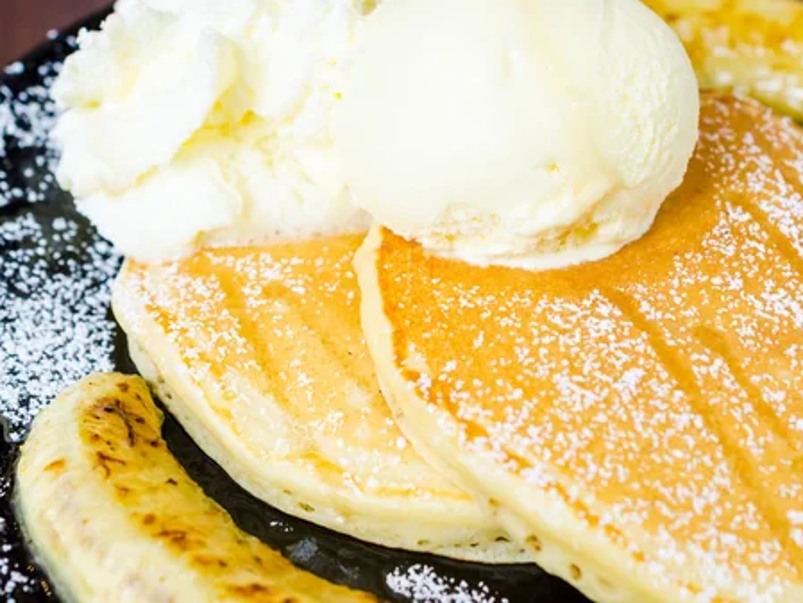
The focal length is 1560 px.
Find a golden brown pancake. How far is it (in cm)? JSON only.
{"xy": [292, 394], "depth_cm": 25.7}
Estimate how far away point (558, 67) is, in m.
0.26
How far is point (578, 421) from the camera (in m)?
0.24
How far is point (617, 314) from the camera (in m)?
0.26
